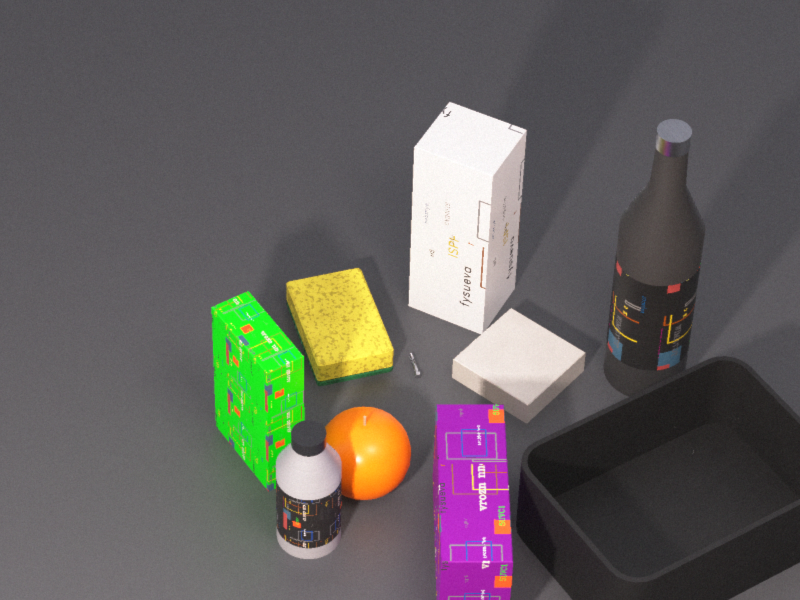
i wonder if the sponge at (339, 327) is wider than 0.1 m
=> No
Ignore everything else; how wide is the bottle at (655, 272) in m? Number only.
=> 0.07
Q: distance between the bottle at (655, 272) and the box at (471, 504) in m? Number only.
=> 0.28
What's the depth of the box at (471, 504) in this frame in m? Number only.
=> 2.34
